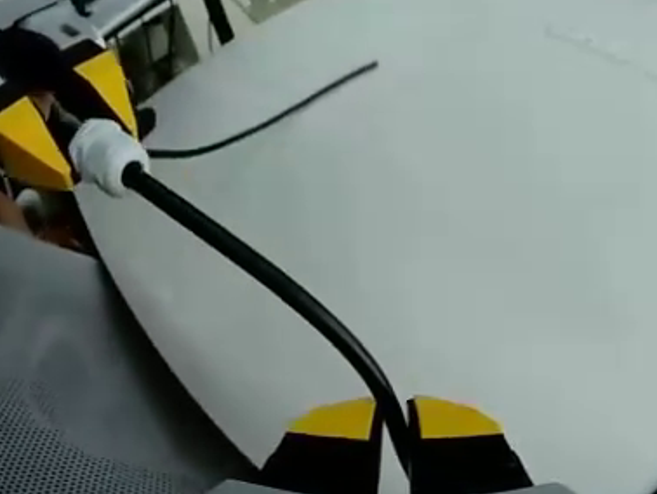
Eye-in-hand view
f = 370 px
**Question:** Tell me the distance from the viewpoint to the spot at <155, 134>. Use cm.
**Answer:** 43.2cm

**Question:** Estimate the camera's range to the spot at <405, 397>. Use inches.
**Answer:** 7.9in

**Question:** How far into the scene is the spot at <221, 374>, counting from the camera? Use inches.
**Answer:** 9.3in

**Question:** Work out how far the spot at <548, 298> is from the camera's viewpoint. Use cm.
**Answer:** 20.7cm

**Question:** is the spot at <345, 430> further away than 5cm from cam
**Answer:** yes

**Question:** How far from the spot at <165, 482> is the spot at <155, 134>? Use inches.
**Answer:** 15.8in

